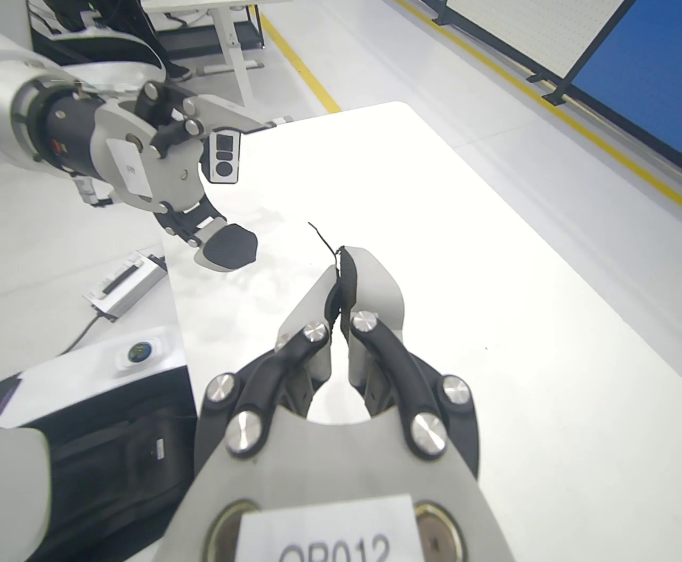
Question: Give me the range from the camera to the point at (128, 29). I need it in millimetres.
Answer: 1457mm from the camera.

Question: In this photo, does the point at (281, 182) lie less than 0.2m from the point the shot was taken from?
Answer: Nope

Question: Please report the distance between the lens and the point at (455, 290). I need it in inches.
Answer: Roughly 14.5in.

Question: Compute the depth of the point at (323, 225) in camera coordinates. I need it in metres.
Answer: Close to 0.401m.

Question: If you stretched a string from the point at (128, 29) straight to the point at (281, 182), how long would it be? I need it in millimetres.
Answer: About 2088mm, straight-line.

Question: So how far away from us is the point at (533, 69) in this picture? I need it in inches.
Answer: Estimated at 70.9in.

